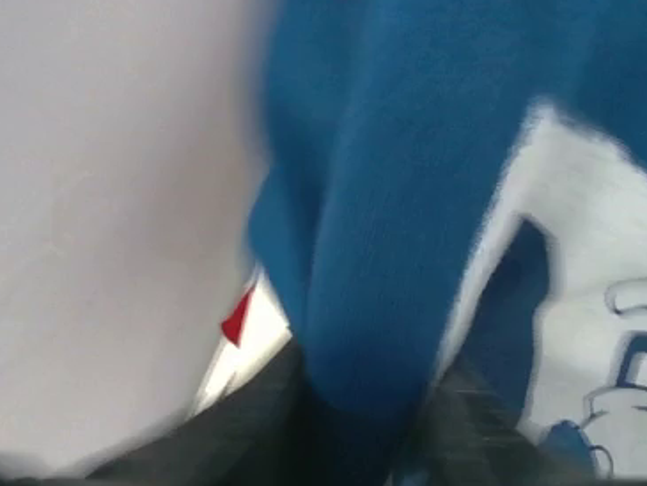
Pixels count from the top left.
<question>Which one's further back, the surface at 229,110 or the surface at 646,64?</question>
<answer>surface at 229,110</answer>
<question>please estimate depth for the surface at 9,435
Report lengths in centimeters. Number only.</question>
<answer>30</answer>
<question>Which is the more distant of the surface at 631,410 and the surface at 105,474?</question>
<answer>surface at 631,410</answer>
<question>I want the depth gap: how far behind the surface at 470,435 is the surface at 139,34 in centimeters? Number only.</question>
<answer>17</answer>
